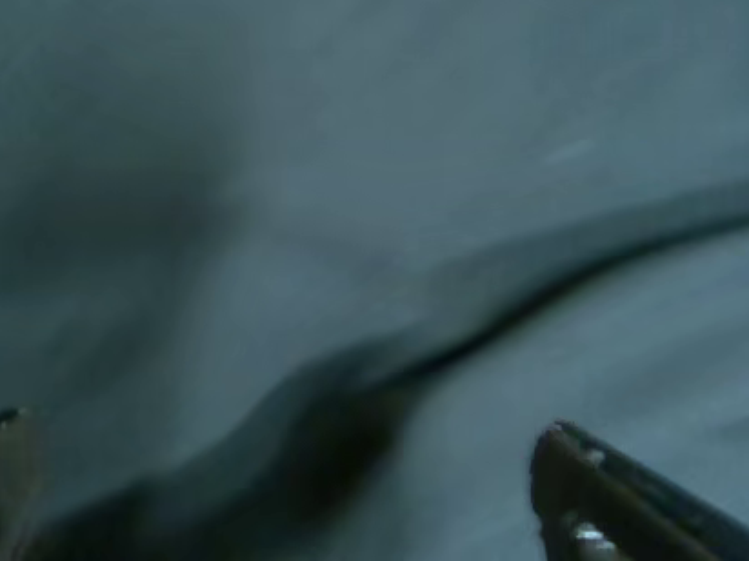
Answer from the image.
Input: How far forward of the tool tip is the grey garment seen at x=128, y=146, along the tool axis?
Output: 9.1 cm or so.
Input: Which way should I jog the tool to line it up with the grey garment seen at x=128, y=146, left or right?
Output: Left, I think.
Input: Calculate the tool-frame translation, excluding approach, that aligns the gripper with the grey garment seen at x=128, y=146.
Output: You'd move 4.5 cm to the left and 2.2 cm up.
